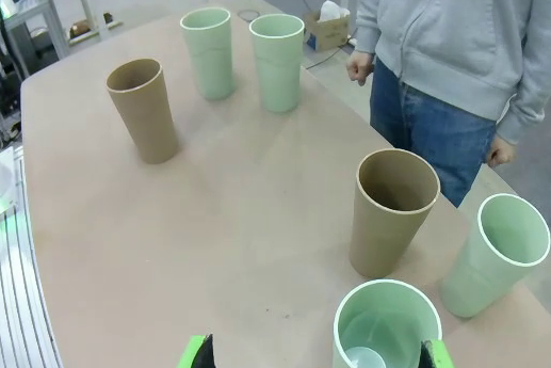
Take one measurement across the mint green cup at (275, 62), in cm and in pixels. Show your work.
Physical span ≈ 7.6 cm
Endpoints: (255, 66), (301, 59)
Span in pixels = sqrt((301 - 255)^2 + (66 - 59)^2) = 47 px
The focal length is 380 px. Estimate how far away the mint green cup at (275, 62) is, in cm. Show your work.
Distance from the camera = focal length * physical span / span in pixels = 380 * 7.6 / 47 = 61.4 cm
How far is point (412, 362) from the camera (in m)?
0.35
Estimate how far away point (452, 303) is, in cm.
44.8
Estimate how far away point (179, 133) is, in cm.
65.0
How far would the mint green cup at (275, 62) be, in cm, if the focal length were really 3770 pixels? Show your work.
Distance from the camera = focal length * physical span / span in pixels = 3770 * 7.6 / 47 = 609.6 cm
